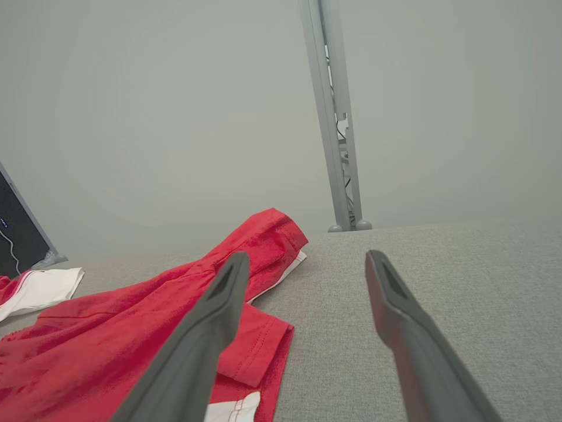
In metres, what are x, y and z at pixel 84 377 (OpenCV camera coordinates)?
(-0.144, 0.121, 0.217)

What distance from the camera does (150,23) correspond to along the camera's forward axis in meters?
0.625

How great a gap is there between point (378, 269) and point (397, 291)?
1.0 centimetres

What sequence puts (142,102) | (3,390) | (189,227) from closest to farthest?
(3,390) → (142,102) → (189,227)

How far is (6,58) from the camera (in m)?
0.735

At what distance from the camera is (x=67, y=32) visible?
67.4 centimetres

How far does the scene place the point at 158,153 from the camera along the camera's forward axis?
0.756m

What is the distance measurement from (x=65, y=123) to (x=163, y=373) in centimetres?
93.4

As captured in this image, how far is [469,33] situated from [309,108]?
0.328 metres

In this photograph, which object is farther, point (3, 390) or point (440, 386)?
point (3, 390)

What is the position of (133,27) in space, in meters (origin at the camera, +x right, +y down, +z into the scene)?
(-0.320, -0.397, 0.637)

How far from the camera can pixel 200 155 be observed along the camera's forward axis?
73.2 centimetres

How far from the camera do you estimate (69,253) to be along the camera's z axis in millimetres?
993

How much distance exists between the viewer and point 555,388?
16.4cm

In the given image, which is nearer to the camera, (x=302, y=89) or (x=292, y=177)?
(x=302, y=89)

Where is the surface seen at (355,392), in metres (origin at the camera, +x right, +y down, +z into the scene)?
(0.051, 0.125, 0.196)

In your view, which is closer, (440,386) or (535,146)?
(440,386)

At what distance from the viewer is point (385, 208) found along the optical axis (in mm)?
692

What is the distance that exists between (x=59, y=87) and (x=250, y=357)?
2.776ft

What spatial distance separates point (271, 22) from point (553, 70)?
541mm

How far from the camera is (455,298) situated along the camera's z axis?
0.831 ft

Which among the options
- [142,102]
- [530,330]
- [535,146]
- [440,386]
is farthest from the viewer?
[142,102]

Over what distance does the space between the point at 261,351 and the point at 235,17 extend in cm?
61.7
